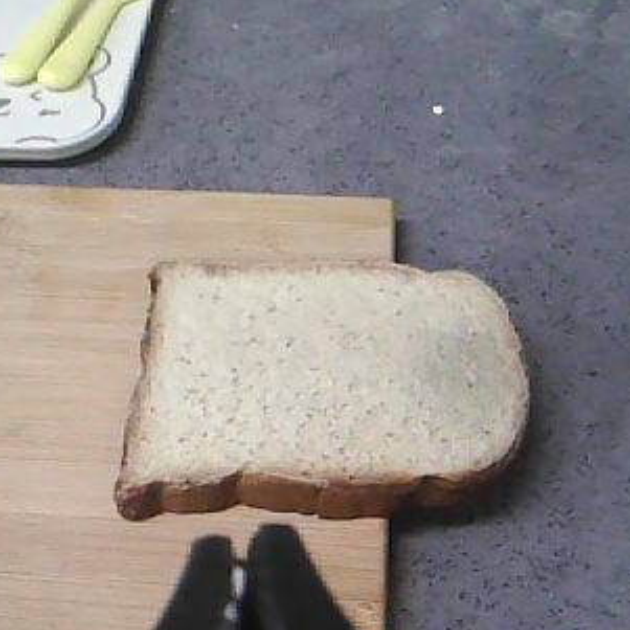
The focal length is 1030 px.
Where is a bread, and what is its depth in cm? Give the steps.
Location: (338, 392)
Edges: (135, 390), (528, 390)
Size in pixels = 528 - 135 = 393 px
True size ≈ 13.7 cm
Distance from the camera = focal length * true size / size in pixels = 1030 * 13.7 / 393 = 35.9 cm
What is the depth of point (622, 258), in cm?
44.3
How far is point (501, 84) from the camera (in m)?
0.537
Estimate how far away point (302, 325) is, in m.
0.381
